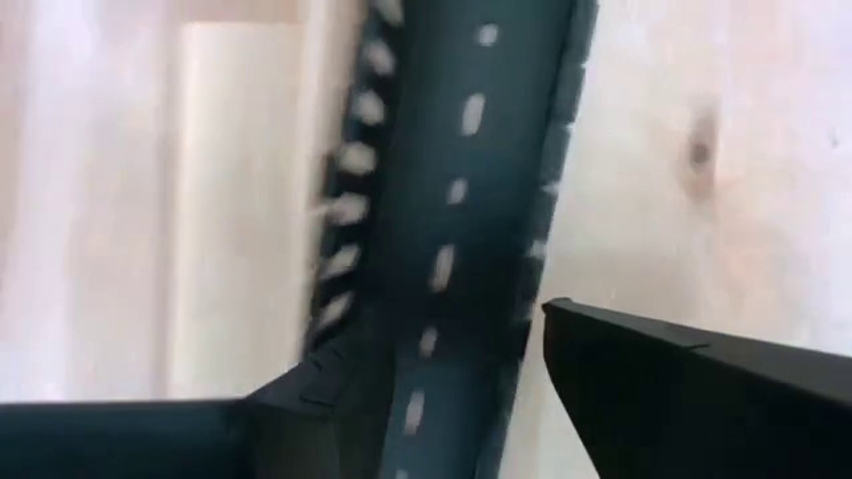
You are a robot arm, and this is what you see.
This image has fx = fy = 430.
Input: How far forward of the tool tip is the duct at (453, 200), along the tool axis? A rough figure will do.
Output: 4 centimeters
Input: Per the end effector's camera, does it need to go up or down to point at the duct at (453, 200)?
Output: up
